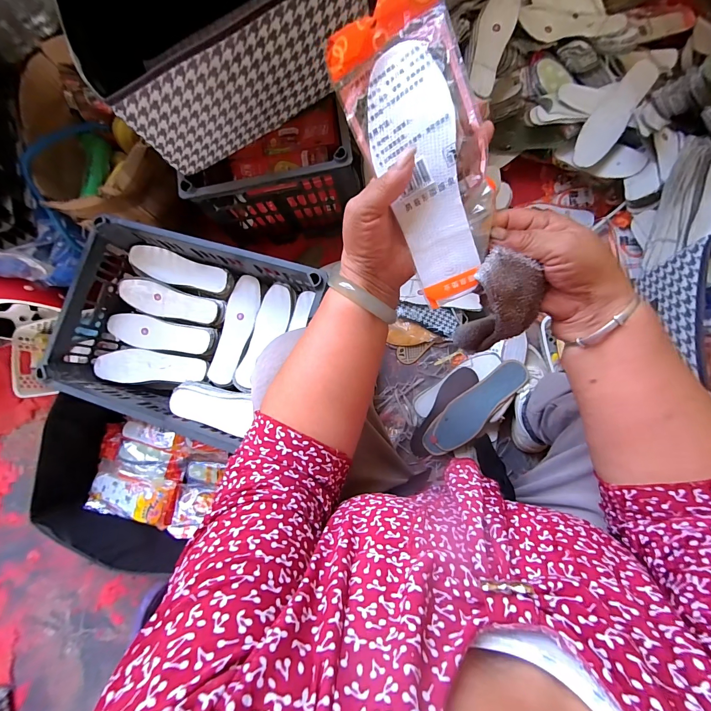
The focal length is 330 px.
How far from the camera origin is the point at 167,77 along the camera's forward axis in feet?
1.549

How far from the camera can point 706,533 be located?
23.4 cm

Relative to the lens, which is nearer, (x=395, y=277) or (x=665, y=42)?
(x=395, y=277)

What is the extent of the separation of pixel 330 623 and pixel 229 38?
0.669m

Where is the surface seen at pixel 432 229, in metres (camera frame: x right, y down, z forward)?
(0.063, -0.104, 0.274)

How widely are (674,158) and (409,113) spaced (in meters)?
0.723

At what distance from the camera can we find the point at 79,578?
88.1 cm

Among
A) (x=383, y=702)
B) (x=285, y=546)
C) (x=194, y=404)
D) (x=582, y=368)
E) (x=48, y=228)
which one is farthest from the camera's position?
(x=48, y=228)

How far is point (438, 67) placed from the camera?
0.233 m

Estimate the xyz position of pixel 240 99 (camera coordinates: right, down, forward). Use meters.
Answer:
(-0.185, -0.410, 0.532)

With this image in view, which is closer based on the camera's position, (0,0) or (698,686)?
(698,686)

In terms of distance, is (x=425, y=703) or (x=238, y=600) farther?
(x=238, y=600)

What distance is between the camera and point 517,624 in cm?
18.0

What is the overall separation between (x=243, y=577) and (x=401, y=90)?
1.136 feet

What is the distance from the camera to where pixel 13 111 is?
2.299 feet

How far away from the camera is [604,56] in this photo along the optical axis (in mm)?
697

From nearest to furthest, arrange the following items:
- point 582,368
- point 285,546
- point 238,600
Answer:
point 238,600, point 285,546, point 582,368

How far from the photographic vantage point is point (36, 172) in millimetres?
695

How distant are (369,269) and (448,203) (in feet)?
0.264

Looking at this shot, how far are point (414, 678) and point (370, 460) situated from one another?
0.268m

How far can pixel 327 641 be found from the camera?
0.563 feet

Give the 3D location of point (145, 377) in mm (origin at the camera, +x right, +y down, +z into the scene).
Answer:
(-455, 48, 719)
